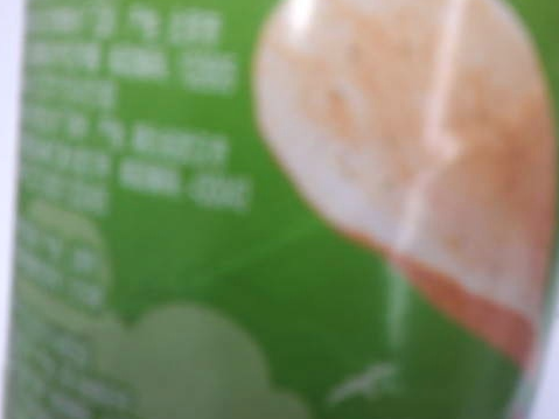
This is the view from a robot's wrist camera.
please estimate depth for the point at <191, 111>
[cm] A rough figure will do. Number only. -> 5
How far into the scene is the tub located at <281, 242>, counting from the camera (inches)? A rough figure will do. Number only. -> 2
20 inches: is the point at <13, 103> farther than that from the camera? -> Nope
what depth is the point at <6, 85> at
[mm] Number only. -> 268
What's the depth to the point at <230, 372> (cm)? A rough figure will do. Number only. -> 6
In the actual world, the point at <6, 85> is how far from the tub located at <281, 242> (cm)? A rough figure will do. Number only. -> 26
